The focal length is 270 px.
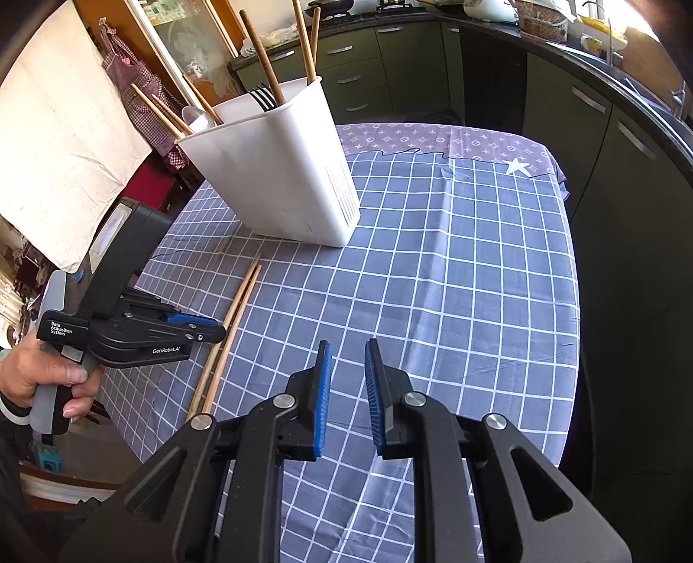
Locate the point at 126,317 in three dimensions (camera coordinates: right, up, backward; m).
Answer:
(-0.160, -0.023, -0.146)

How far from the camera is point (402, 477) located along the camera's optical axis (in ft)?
0.51

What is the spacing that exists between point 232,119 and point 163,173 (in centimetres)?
138.7

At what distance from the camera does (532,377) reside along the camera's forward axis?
16.1cm

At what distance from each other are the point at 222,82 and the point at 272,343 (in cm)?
158.7

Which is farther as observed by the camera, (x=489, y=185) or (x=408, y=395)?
(x=489, y=185)

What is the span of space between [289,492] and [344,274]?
8.05 inches

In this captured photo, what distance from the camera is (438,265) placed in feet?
0.75

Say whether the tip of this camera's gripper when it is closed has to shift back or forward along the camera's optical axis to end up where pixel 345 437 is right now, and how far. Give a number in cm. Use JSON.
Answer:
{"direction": "forward", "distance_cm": 5.3}

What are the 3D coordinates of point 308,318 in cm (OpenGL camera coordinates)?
(-3.2, -3.0, -24.1)

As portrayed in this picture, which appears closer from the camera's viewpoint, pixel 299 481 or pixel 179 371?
pixel 299 481

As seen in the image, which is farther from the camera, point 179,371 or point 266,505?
point 179,371

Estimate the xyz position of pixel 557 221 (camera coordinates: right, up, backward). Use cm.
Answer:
(22.8, 6.9, -21.2)

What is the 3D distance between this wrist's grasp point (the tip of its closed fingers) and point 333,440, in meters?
0.10

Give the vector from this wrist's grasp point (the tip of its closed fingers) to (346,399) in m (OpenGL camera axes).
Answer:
(0.001, -0.053, -0.068)

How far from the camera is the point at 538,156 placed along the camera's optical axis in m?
0.26

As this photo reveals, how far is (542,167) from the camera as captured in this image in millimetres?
249

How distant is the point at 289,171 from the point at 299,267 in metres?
0.11

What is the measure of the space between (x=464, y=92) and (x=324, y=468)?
172.6cm

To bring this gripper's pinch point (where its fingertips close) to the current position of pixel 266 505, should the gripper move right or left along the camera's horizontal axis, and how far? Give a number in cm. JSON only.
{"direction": "left", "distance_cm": 1.8}

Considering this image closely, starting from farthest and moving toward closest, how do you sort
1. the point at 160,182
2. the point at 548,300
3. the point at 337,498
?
the point at 160,182 → the point at 548,300 → the point at 337,498

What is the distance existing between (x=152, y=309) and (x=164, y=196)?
4.550 feet

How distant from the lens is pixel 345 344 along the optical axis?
0.722ft

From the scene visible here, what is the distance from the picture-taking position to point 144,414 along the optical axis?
23.7 centimetres

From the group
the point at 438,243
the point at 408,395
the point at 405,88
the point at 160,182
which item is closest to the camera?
the point at 408,395

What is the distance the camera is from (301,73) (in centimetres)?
123.7

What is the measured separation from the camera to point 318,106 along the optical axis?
15.7 cm
